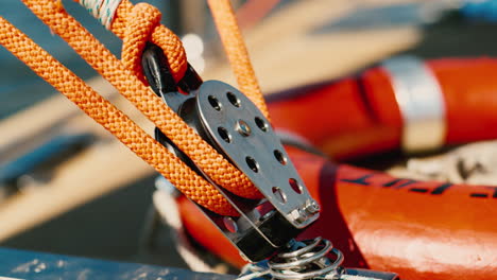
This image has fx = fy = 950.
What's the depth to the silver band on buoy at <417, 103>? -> 1029 millimeters
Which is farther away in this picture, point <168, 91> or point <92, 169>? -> Point <92, 169>
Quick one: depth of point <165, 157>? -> 632 millimeters
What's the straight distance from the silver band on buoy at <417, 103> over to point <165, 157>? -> 465 millimeters
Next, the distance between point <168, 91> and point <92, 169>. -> 583 millimeters
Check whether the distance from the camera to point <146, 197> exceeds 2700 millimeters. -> No
